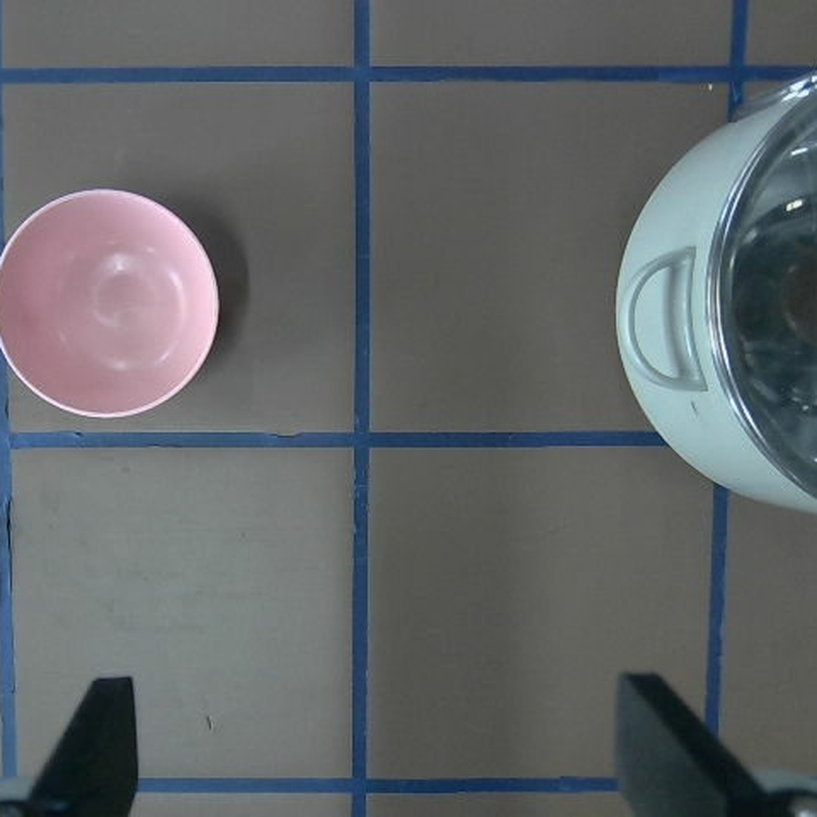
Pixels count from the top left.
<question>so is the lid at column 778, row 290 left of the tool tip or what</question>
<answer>nope</answer>
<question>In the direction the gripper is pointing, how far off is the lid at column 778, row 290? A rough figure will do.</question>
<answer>~13 inches</answer>
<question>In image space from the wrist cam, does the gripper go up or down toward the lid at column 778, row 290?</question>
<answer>up</answer>
